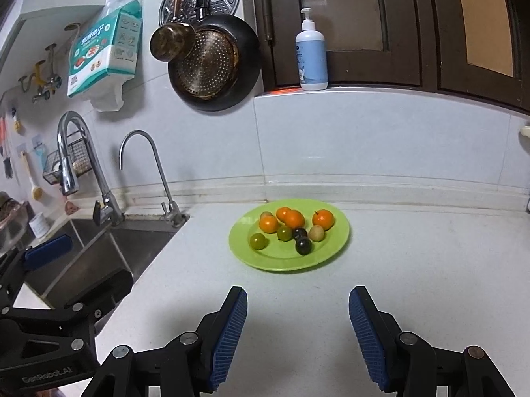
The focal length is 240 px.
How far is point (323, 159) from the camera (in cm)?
51.1
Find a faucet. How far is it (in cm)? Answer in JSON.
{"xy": [111, 203], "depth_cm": 57.5}
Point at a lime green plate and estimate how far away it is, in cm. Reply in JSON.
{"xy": [279, 256], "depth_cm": 40.0}
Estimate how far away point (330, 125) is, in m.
0.467
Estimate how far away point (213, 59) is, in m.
0.376
